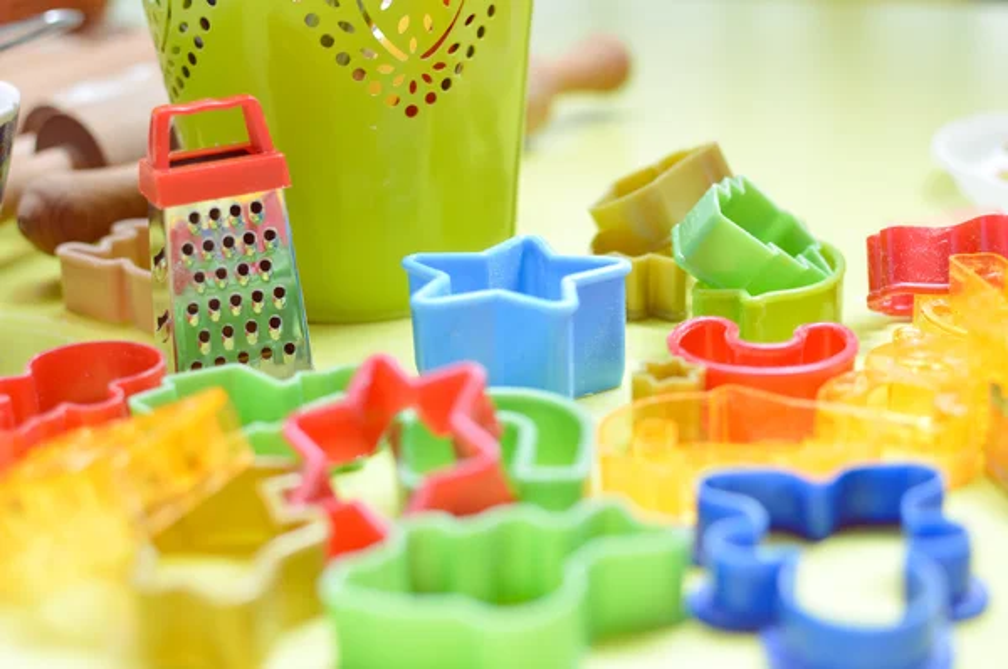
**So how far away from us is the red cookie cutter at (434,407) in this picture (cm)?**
62.8 centimetres

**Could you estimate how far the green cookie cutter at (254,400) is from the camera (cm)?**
66.4 centimetres

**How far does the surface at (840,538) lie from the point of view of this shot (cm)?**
61.6 centimetres

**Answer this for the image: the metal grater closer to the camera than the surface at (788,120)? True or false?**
True

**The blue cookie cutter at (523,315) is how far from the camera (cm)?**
67.8 centimetres

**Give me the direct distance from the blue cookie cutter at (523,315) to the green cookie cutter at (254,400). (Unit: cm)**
8.7 centimetres

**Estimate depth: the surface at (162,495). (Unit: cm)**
59.6 centimetres

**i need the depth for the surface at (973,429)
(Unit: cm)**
64.6 centimetres

